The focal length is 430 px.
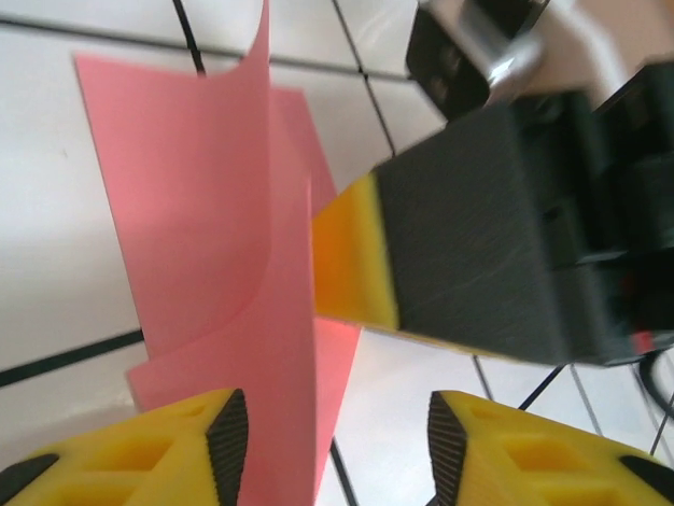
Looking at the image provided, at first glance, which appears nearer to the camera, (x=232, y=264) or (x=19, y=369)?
(x=19, y=369)

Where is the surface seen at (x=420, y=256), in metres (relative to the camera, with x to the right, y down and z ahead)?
(0.018, 0.001, 0.090)

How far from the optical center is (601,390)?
0.300 m

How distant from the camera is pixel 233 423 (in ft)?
0.283

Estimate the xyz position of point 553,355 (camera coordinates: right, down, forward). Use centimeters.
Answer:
(4.4, 2.1, 8.6)

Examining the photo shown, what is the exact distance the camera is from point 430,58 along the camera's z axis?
16.0 cm

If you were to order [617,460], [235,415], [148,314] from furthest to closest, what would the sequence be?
[148,314] → [235,415] → [617,460]

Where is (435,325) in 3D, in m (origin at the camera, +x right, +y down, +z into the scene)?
(0.020, 0.015, 0.088)

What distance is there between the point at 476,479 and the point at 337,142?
0.531 ft

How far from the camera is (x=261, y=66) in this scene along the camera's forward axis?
0.185 meters

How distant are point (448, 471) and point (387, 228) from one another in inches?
1.96

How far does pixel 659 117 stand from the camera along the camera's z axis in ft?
0.300

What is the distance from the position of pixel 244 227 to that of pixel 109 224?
0.148 feet

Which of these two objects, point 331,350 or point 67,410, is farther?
point 331,350

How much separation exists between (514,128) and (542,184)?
0.015m

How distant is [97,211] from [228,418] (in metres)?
0.078

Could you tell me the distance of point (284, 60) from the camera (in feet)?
0.642

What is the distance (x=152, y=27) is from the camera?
155mm

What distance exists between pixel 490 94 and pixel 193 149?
0.104m

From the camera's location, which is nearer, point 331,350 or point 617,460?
point 617,460

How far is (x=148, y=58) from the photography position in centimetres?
15.0

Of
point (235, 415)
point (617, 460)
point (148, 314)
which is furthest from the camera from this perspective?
point (148, 314)

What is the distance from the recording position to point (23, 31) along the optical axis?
0.412ft
